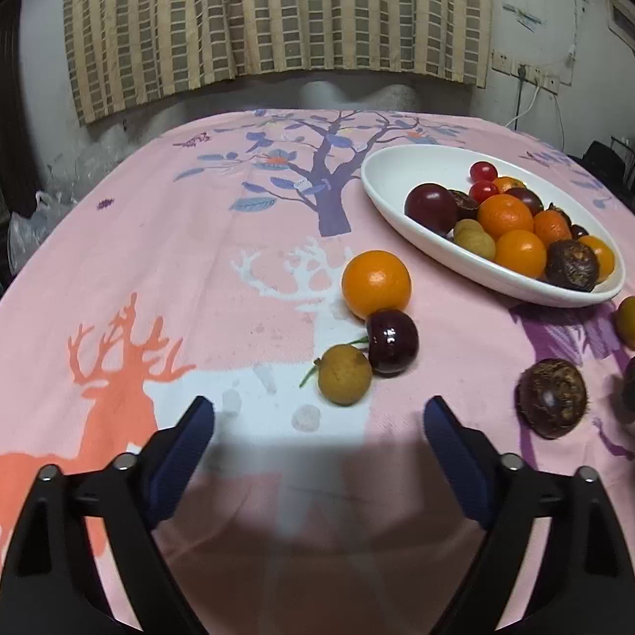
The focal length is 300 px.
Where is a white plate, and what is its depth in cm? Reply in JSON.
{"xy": [391, 173], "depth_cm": 25.6}
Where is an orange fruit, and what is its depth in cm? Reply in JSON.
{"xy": [374, 281], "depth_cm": 14.5}
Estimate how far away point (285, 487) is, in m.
0.109
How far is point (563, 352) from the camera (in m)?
0.140
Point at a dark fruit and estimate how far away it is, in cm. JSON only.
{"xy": [551, 391], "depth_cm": 10.7}
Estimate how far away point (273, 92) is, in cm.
77.7
